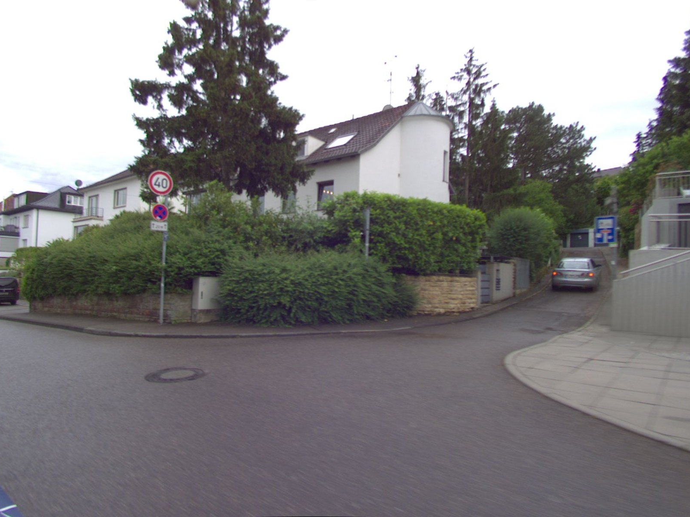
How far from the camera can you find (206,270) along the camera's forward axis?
10.9m

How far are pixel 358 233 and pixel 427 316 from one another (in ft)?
11.8

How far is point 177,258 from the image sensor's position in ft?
34.0

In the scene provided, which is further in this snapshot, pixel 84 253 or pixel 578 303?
pixel 578 303

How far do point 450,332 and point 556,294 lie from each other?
1090cm

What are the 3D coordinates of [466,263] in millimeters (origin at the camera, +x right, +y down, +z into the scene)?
(4093, 182, 14932)

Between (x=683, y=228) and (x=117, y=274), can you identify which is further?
(x=683, y=228)

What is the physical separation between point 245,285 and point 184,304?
1.98 meters

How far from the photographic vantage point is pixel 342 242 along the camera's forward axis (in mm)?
13277

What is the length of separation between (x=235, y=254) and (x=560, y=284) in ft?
49.5

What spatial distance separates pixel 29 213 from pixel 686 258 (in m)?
65.7

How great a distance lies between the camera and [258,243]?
507 inches

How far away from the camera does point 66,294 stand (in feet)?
47.2

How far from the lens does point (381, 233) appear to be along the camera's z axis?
41.4ft

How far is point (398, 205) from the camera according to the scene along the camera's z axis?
41.8 ft

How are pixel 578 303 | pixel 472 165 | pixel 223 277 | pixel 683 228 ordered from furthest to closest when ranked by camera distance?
pixel 472 165 → pixel 578 303 → pixel 683 228 → pixel 223 277

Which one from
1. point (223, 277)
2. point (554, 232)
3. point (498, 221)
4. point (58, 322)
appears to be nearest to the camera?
point (223, 277)

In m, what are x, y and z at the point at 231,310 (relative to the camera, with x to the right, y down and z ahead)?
(-2.88, 1.28, 10.75)

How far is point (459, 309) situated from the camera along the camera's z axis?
14376mm

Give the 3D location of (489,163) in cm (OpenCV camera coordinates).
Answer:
(1224, -785, 3769)

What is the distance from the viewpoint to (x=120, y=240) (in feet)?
45.1

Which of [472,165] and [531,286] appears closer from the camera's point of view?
[531,286]

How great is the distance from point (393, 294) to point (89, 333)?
8.02 m
